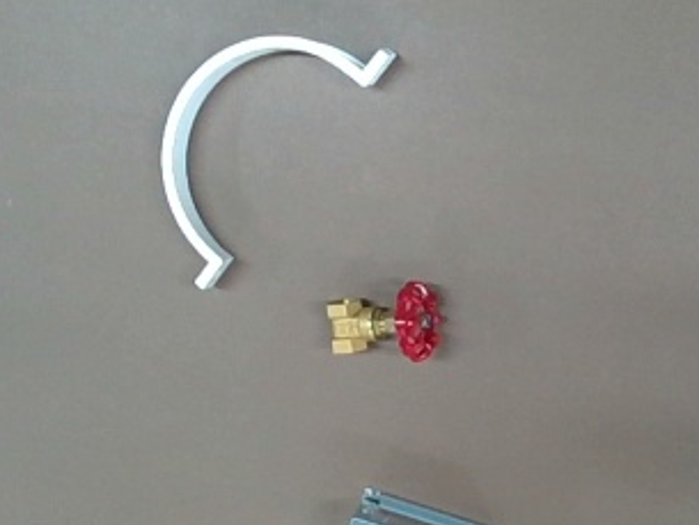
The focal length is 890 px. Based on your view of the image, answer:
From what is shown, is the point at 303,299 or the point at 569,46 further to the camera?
the point at 303,299

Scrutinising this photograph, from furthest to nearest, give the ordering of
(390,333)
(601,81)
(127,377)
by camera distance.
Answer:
(127,377) → (390,333) → (601,81)

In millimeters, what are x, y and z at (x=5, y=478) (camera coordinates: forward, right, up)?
(688, -255, -162)

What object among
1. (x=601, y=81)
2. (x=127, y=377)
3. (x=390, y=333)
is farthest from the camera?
(x=127, y=377)

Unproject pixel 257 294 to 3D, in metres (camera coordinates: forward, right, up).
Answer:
(0.628, -0.062, -0.023)

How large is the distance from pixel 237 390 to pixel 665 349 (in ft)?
0.982

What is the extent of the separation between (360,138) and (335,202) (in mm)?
46

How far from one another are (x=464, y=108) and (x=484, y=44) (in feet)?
0.139

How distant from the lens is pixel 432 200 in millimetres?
594

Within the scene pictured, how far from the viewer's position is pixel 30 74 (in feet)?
2.113

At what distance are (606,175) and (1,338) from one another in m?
0.445

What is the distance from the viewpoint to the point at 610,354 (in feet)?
1.903

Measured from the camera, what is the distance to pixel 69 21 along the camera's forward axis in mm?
634

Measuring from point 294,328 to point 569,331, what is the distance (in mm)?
189

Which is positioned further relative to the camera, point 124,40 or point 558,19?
point 124,40

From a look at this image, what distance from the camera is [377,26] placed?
589mm

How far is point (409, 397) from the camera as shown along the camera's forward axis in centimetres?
61.4

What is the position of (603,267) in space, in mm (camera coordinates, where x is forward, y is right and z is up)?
(574, 169, -3)

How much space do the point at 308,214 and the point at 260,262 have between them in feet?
0.158

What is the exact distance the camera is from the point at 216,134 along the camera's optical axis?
24.45 inches

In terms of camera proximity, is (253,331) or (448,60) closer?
(448,60)

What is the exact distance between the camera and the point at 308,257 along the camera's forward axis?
0.618 m

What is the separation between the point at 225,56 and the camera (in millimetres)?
598
